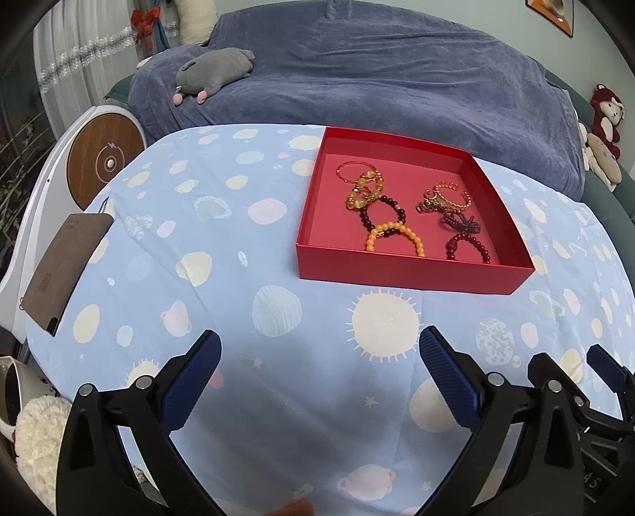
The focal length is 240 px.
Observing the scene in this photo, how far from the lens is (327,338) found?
193 millimetres

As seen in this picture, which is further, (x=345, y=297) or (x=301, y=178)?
(x=301, y=178)

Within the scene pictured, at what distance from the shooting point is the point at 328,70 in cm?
92.9

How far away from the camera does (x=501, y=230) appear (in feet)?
0.789

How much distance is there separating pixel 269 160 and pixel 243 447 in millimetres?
372

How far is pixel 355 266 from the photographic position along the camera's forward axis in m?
0.203

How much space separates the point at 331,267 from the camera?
20.8cm

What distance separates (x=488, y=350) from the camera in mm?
178

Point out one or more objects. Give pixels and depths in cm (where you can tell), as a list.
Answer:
- brown case (66, 266)
- grey plush (216, 72): 77.2 cm
- red tray (413, 275): 20.3 cm
- blue-covered sofa (377, 79): 87.9 cm

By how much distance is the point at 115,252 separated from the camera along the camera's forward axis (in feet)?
0.804

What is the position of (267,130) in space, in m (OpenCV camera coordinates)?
(-0.102, -0.258, 0.440)

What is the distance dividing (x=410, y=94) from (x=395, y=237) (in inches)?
35.45

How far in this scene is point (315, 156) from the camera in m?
0.367

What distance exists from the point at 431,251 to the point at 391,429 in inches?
7.37

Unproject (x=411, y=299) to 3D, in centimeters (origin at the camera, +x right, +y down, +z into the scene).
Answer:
(8.8, 3.9, 21.4)

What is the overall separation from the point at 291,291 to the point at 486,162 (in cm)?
49.5

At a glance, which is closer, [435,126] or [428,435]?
[428,435]

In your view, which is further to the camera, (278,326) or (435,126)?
(435,126)
